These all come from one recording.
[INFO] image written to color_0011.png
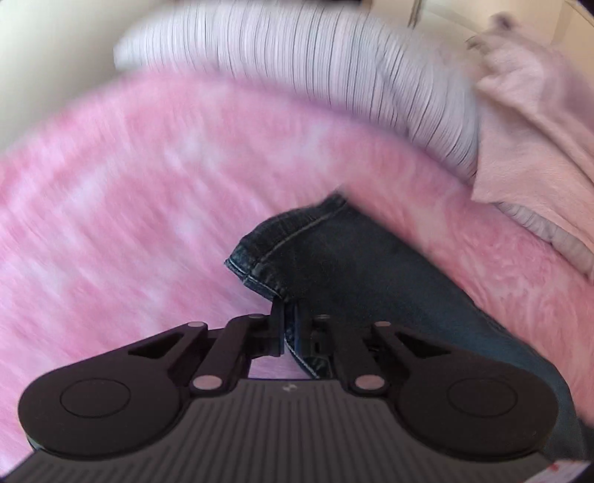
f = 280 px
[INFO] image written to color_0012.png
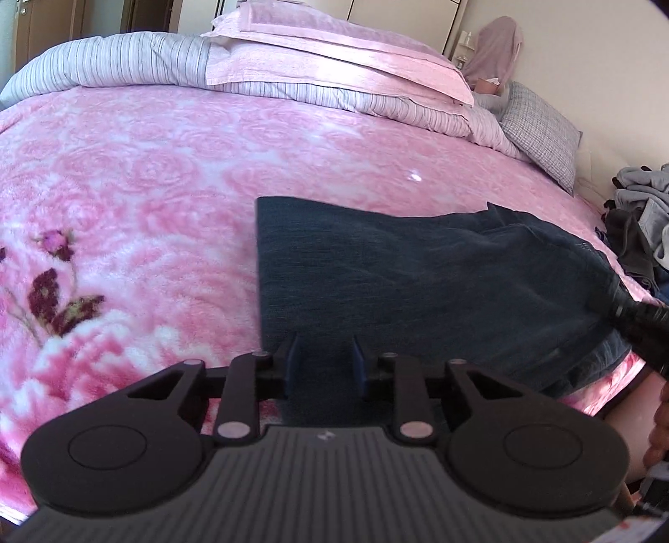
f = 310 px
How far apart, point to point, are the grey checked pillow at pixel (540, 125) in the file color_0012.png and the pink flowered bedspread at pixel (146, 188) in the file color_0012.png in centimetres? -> That's roughly 123.7 centimetres.
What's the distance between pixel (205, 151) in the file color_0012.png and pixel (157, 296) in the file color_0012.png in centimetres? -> I'd say 27.0 centimetres.
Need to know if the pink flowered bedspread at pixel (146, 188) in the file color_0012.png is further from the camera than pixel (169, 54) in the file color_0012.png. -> no
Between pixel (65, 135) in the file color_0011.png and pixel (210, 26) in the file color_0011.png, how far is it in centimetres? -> Around 26.0 centimetres, point to point.
